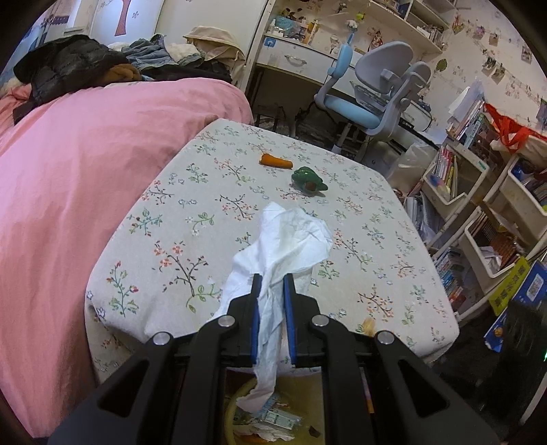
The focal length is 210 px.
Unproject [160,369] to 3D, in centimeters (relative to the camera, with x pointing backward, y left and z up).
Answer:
(-4.8, 3.5, -4.4)

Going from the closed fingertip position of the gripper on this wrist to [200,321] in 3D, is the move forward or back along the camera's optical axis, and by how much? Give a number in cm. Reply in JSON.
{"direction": "forward", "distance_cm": 2.1}

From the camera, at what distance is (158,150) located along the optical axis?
28.0 centimetres

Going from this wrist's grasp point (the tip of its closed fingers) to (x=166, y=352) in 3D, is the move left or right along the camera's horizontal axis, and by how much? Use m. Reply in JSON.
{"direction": "left", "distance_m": 0.036}

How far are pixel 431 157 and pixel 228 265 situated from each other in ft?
3.75

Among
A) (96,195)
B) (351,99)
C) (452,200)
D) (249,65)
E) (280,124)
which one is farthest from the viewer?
(280,124)

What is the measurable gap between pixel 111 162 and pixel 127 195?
0.06 meters

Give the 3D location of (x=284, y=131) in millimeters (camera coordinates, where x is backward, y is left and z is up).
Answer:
(-1422, -81, 715)

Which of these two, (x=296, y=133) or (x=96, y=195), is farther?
(x=296, y=133)

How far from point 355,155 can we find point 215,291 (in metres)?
1.50

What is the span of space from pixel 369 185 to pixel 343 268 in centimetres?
30.7

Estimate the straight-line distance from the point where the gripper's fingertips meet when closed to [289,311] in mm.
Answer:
46

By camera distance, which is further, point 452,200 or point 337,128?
point 337,128

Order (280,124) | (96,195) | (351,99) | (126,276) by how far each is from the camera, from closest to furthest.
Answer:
1. (126,276)
2. (96,195)
3. (351,99)
4. (280,124)

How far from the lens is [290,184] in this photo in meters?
0.35

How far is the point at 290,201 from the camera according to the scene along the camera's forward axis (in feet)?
1.03

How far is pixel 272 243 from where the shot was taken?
12.8 cm

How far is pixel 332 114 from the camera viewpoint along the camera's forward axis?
1.52 metres

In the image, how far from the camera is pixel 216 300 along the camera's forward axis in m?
0.17

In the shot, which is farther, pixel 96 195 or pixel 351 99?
pixel 351 99

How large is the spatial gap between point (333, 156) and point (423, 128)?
118.2 cm

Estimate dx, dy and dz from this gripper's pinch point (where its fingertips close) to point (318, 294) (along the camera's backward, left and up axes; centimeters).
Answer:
(-7.8, -4.8, -3.3)

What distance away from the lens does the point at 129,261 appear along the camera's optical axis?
0.528ft

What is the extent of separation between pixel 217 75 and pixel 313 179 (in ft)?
2.53

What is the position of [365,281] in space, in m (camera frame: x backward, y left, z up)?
(-0.243, -0.117, -0.066)

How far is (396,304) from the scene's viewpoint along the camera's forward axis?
22.7cm

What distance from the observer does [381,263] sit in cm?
27.8
